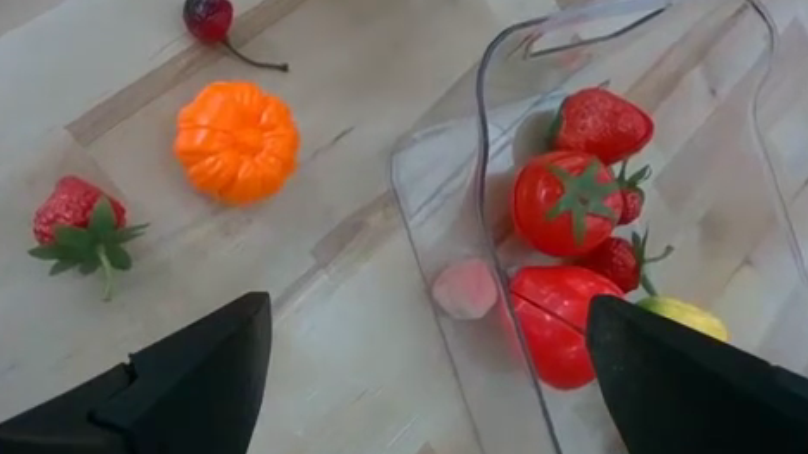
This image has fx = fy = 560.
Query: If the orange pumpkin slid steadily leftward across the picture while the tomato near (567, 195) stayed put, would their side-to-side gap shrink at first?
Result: no
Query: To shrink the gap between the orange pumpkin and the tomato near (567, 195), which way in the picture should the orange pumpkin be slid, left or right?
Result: right
